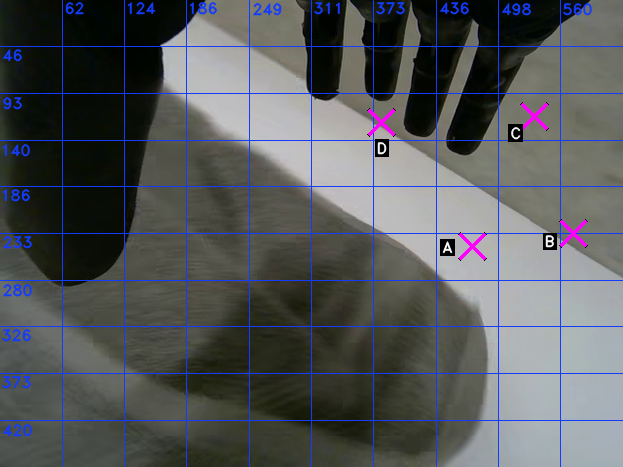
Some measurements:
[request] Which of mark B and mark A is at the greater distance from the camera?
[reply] It would be mark B.
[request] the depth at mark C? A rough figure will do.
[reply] It's 22 inches away.
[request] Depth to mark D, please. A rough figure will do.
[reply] Mark D sits about 27 inches away.
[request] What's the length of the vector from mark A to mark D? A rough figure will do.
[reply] roughly 12 inches
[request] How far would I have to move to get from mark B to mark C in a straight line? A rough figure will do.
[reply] They're about 7 inches apart.
